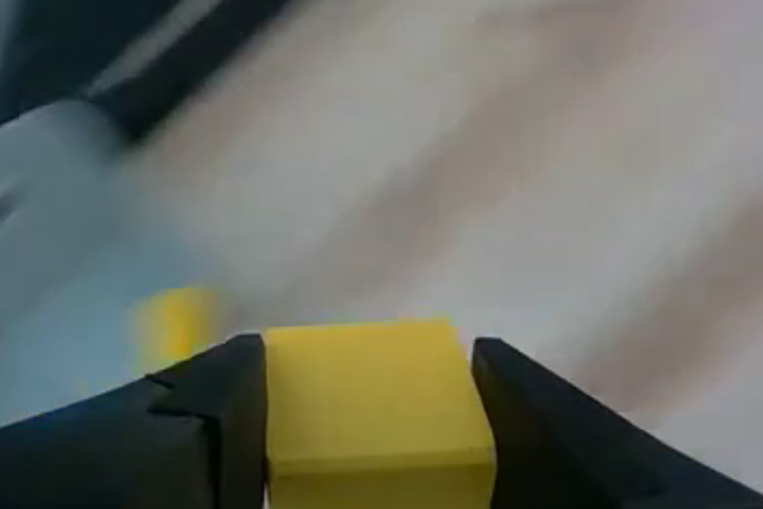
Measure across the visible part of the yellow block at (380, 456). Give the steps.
True span: about 2.9 cm
Endpoints: (266, 462), (494, 451)
Span in the image = sqrt((494 - 266)^2 + (462 - 451)^2) = 228 px
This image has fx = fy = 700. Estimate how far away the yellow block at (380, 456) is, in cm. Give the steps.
Depth = focal length * true span / span in the image = 700 * 2.9 / 228 = 8.9 cm
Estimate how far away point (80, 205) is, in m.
0.261
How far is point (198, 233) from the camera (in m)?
0.298
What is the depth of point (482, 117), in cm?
28.2
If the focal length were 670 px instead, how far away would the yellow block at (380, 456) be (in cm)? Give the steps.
Depth = focal length * true span / span in the image = 670 * 2.9 / 228 = 8.5 cm
